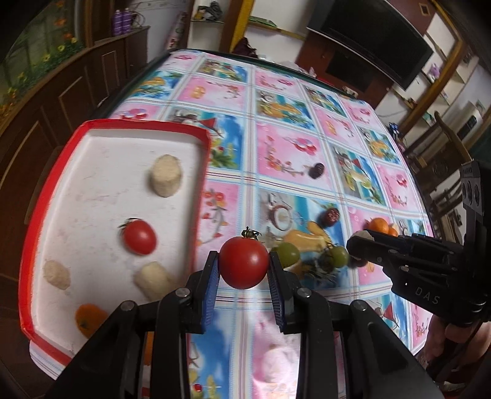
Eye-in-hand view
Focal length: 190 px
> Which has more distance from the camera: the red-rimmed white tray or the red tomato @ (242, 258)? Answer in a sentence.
When the red tomato @ (242, 258) and the red-rimmed white tray are compared by camera distance, the farther is the red-rimmed white tray.
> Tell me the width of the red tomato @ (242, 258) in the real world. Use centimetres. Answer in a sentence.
Side to side, the width of the red tomato @ (242, 258) is about 2.9cm.
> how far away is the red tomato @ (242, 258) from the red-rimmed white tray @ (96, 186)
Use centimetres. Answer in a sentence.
The red-rimmed white tray @ (96, 186) and the red tomato @ (242, 258) sit about 20.0cm from each other.
